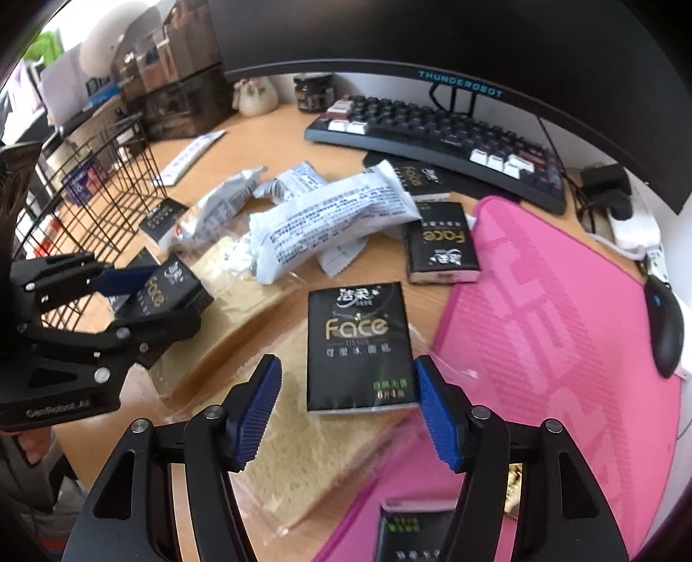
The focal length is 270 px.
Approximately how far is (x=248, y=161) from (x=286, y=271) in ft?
0.68

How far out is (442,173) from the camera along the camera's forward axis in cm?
24.2

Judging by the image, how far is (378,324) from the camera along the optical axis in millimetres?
121

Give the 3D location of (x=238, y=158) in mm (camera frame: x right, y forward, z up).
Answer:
(-136, 292, 169)

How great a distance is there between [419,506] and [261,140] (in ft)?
1.36

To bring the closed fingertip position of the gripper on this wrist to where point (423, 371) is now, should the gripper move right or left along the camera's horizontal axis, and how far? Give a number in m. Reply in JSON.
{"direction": "right", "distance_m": 0.031}

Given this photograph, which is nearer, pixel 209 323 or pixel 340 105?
pixel 209 323

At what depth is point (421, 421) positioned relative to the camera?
0.430ft

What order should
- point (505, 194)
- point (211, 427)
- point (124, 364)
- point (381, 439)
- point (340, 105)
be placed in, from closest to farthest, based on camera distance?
point (211, 427), point (124, 364), point (381, 439), point (505, 194), point (340, 105)

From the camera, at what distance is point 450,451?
6.6 cm

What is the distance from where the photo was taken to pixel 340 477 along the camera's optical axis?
10.8 cm

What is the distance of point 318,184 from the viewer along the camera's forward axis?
200 millimetres

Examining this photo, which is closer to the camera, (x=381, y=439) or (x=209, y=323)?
(x=381, y=439)

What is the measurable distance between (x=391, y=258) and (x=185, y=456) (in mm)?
174

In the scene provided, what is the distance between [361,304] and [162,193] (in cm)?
31.8

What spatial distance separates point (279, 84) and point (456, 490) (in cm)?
57.5

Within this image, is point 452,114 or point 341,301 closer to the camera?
point 341,301

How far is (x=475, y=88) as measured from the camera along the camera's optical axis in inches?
6.15

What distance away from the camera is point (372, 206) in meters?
0.16

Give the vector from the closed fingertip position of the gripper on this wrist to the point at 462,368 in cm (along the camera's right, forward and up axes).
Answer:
(7.0, 1.5, -1.0)

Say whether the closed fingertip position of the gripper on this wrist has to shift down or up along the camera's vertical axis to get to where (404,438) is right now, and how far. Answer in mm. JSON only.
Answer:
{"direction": "down", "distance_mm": 44}

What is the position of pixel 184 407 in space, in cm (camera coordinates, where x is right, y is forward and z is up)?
(-10.7, 14.1, -7.7)

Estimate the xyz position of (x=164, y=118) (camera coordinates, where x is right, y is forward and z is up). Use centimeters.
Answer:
(-34.0, 33.6, 32.4)

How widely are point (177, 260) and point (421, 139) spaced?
10.10 inches

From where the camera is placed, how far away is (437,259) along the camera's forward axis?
0.529ft

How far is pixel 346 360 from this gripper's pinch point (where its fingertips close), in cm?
1.7

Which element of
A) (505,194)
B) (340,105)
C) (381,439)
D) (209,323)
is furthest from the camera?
(340,105)
